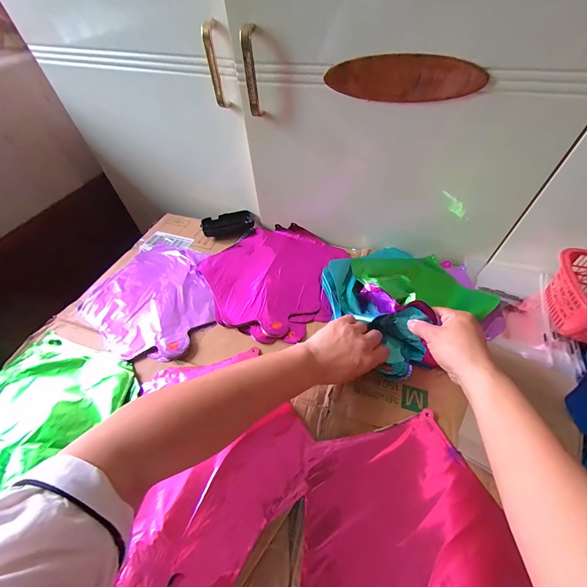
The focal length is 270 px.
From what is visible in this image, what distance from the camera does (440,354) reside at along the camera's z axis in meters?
0.324

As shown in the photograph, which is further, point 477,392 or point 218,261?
point 218,261

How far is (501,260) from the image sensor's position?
57.3cm

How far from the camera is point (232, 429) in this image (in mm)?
275

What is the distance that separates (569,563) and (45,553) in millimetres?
326

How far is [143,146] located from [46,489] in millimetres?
1088

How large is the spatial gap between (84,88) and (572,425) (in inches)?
47.88

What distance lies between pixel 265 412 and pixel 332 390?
0.375ft

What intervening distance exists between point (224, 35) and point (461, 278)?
538 millimetres

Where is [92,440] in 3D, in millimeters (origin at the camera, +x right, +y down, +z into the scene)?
(-158, 116, 215)

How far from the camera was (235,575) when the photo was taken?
27.0 centimetres

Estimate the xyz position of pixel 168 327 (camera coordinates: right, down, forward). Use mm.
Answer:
(-201, 55, 439)

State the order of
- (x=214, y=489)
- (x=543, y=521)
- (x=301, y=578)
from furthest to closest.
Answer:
(x=214, y=489) → (x=301, y=578) → (x=543, y=521)

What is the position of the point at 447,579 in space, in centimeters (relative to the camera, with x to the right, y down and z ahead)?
(15.0, 28.0, 26.8)

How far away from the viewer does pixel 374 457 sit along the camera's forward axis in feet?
1.057

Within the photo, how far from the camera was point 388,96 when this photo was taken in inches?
14.79

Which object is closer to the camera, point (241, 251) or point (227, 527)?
point (227, 527)

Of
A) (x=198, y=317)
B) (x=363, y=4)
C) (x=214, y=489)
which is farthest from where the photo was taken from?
(x=363, y=4)

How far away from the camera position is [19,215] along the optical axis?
0.701 metres

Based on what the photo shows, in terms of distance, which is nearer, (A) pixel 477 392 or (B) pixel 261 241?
(A) pixel 477 392

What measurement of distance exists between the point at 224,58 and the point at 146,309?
1.361ft

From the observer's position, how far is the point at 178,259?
54.7cm

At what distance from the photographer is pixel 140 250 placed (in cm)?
58.2
